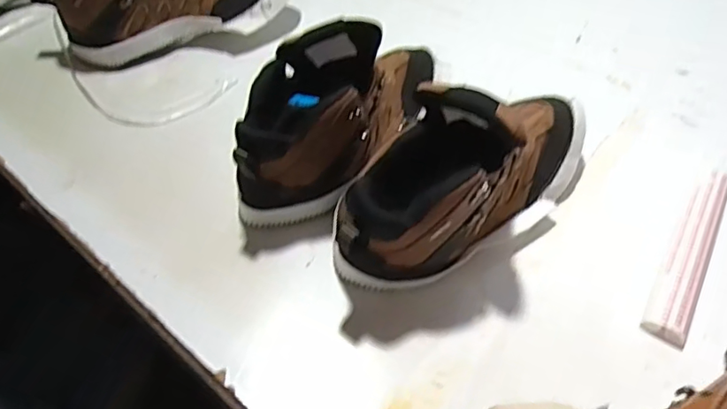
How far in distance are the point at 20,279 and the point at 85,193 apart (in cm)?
68.0

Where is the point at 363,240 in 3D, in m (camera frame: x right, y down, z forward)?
(0.000, 0.028, 0.448)

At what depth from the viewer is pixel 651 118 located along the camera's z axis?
684mm

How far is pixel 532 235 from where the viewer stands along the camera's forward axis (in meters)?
0.559

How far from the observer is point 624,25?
0.785m

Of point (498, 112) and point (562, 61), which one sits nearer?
point (498, 112)

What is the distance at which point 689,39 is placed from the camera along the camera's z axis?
77.0cm

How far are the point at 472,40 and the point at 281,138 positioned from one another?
39.0cm

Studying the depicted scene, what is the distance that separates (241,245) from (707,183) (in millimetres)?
466

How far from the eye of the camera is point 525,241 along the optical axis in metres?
0.555

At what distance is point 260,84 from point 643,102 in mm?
471

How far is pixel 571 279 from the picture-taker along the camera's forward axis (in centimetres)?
53.3

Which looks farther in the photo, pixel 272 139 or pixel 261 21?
pixel 261 21

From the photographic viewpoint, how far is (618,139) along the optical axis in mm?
670

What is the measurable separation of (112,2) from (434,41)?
39.9cm

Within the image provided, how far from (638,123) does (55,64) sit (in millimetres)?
722

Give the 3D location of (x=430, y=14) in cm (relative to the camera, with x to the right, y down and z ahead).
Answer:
(9.1, -26.3, 77.6)

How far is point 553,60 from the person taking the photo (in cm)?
73.9

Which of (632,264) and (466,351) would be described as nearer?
(466,351)

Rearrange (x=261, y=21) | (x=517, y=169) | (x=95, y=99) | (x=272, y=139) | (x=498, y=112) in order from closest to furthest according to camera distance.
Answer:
(x=498, y=112) → (x=272, y=139) → (x=517, y=169) → (x=95, y=99) → (x=261, y=21)

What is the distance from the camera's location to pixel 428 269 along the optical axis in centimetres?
48.0

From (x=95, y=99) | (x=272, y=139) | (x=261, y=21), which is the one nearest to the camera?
(x=272, y=139)

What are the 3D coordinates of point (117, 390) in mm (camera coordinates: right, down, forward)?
(-498, 377, 1111)
